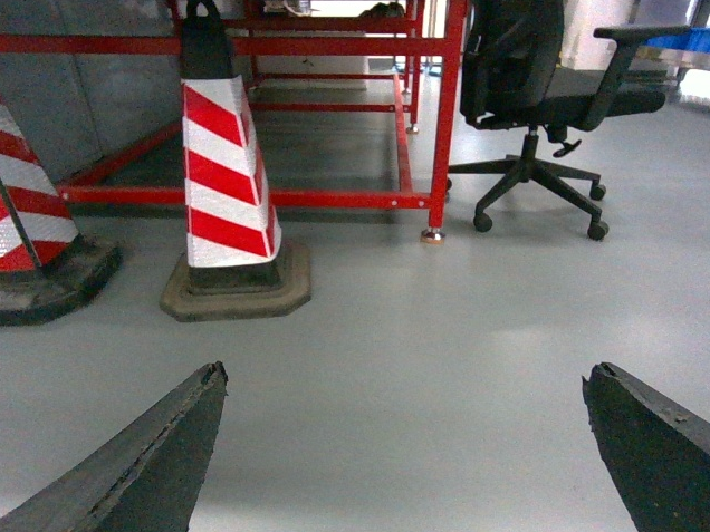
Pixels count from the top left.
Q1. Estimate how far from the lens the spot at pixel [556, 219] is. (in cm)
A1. Approx. 159 cm

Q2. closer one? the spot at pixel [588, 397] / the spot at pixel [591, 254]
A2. The spot at pixel [588, 397]

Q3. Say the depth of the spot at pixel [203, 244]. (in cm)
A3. Approx. 108 cm

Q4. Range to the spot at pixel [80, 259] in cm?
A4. Approx. 121 cm

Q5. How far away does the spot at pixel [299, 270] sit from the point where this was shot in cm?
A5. Approx. 122 cm

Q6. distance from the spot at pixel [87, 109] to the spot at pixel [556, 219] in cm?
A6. Approx. 184 cm

